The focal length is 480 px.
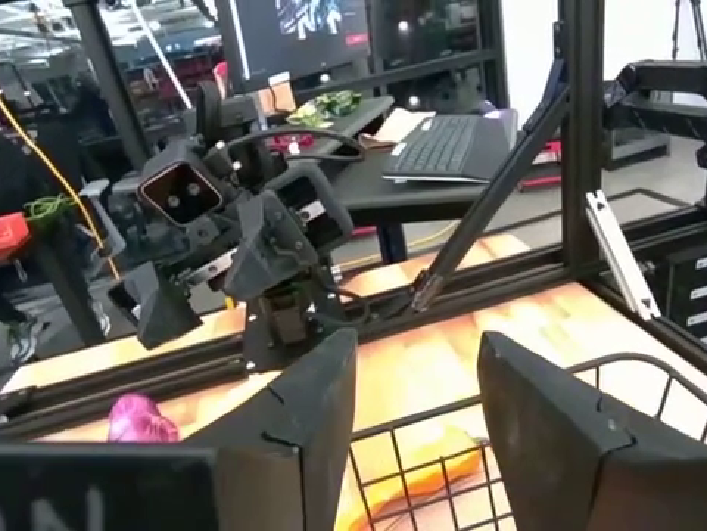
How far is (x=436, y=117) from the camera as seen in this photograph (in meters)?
1.105

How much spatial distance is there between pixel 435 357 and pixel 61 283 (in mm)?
1884

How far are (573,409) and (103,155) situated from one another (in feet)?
9.194

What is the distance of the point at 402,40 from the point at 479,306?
3432 millimetres

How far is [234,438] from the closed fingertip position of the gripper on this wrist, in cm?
5.7

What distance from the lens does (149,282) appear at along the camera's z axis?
1.159 ft

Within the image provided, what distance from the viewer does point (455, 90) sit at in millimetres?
3458

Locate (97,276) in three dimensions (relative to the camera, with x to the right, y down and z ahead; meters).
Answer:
(-1.099, 0.048, 2.098)

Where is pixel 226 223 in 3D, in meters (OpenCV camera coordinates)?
(-0.095, -0.031, 0.362)

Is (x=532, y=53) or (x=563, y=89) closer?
(x=563, y=89)

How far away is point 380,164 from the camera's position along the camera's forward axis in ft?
3.173

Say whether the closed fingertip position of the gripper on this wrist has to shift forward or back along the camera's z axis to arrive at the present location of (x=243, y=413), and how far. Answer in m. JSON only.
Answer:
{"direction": "back", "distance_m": 0.042}

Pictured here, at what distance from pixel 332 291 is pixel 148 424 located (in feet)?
0.790

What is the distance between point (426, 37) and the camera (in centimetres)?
350.9

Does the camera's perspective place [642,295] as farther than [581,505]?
Yes

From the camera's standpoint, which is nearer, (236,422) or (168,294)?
(236,422)

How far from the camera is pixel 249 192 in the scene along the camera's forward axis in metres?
0.377

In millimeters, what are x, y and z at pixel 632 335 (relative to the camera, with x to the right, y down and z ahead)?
(277, 69, 457)

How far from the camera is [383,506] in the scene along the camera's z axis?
13.14 inches

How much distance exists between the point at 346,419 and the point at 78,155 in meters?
2.541

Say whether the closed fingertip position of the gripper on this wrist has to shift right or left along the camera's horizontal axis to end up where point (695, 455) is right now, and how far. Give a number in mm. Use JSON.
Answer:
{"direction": "right", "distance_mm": 25}

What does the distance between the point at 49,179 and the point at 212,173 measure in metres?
2.036

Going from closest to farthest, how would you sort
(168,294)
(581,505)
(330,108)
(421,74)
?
(581,505) < (168,294) < (330,108) < (421,74)

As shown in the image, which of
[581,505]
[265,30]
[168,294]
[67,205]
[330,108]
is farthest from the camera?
[67,205]

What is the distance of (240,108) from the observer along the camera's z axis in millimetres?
388

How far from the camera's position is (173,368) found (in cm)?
54.6

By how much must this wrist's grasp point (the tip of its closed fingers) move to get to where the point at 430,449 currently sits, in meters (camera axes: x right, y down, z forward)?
(0.043, 0.119, 0.247)
